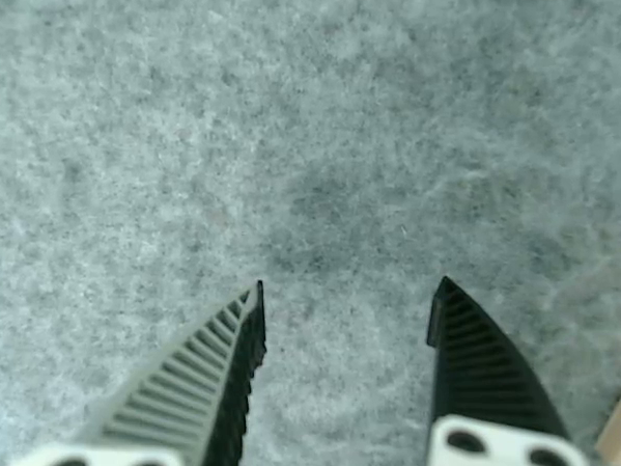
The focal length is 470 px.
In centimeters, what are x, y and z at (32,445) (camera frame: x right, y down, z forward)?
(-8.7, 6.7, 14.7)

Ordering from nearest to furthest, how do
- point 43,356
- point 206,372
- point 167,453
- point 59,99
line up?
point 167,453 < point 206,372 < point 59,99 < point 43,356

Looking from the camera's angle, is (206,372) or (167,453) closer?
(167,453)

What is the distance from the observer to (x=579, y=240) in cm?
13.8

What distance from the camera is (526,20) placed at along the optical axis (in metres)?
0.123

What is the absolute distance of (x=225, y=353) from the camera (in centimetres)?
9.9

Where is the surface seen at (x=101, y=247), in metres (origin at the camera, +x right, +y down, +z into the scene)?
(-0.059, 0.004, 0.133)

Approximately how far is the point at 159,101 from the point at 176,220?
3.2 cm

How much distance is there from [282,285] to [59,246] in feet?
0.208

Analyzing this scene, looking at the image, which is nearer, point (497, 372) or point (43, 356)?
point (497, 372)

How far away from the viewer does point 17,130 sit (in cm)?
12.2

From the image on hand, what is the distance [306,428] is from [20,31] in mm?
136

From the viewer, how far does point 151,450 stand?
72 millimetres

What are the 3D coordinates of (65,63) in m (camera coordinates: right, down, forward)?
(-0.061, -0.042, 0.118)

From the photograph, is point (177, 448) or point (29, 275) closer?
point (177, 448)

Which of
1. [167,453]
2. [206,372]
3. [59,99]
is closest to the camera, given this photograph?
[167,453]

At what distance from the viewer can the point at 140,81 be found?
120 millimetres

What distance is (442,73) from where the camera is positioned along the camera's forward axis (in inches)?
4.91

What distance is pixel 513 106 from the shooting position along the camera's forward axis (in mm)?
128

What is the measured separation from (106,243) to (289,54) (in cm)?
7.2

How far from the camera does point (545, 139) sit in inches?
5.14

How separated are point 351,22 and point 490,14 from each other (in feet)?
0.121

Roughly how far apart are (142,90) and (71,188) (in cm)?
3.3
